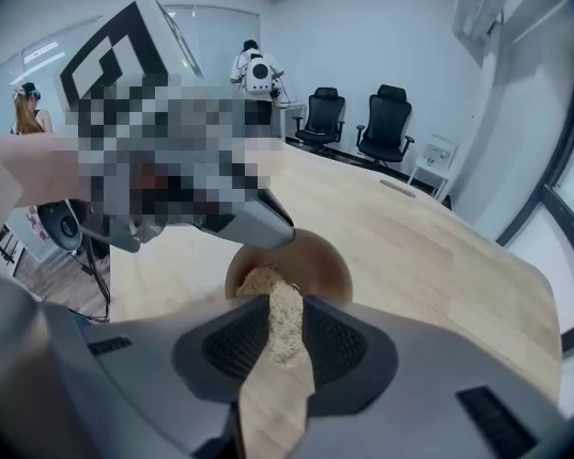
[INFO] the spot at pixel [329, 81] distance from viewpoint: 167.4 cm
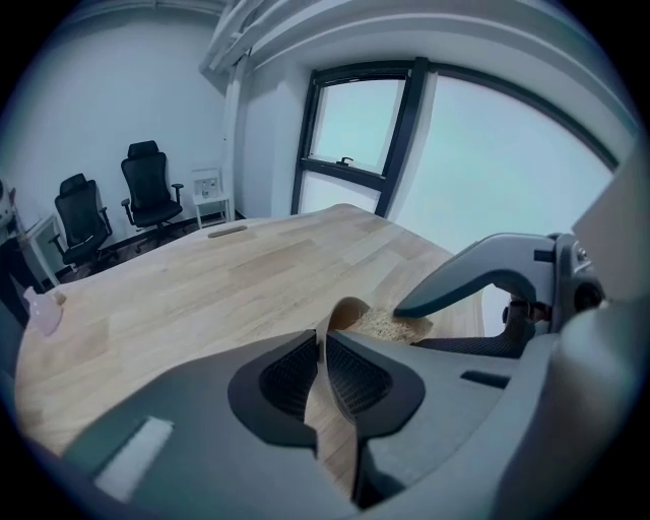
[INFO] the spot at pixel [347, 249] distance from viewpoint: 43.5 cm
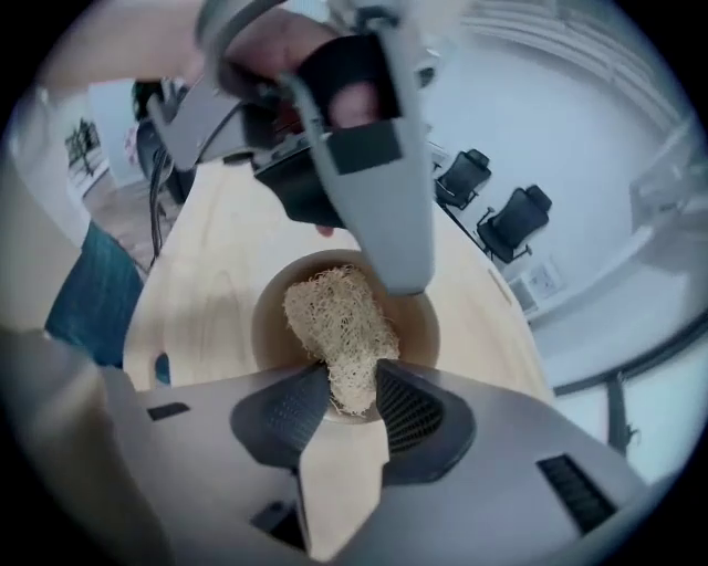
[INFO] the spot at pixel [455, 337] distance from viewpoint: 23.0 cm
